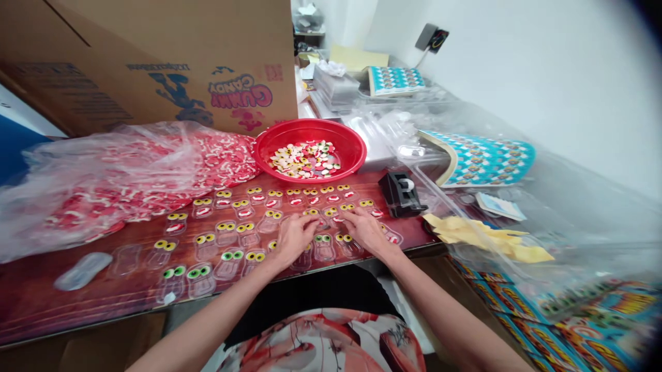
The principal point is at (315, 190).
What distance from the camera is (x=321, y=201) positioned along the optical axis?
0.45 meters

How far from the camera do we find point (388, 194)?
1.443 ft

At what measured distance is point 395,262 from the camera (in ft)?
0.94

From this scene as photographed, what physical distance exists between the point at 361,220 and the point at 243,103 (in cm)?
54.8

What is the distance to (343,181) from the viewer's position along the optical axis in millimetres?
501

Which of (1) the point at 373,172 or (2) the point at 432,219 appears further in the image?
(1) the point at 373,172

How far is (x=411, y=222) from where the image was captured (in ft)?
1.43

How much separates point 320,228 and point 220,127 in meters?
0.55

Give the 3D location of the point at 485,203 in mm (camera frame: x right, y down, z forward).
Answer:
(454, 45, 433)

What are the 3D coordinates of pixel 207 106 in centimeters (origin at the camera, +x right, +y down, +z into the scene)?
(-31.8, -32.7, 47.4)

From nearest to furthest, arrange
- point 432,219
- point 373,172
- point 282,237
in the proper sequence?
point 282,237 → point 432,219 → point 373,172

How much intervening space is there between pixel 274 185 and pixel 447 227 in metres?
0.47

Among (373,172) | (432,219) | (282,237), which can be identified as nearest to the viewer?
(282,237)

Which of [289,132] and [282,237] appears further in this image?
[289,132]

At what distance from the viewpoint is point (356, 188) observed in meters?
0.48

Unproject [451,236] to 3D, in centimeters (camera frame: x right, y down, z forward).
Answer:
(31.0, 14.1, 37.1)

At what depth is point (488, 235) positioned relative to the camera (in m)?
0.34

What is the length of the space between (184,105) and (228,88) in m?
0.14

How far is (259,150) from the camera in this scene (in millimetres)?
440

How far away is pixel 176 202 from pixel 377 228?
0.49 m

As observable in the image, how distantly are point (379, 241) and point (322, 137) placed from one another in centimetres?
46.5

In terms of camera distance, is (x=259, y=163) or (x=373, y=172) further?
(x=373, y=172)

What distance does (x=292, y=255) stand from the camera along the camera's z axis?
0.940 ft
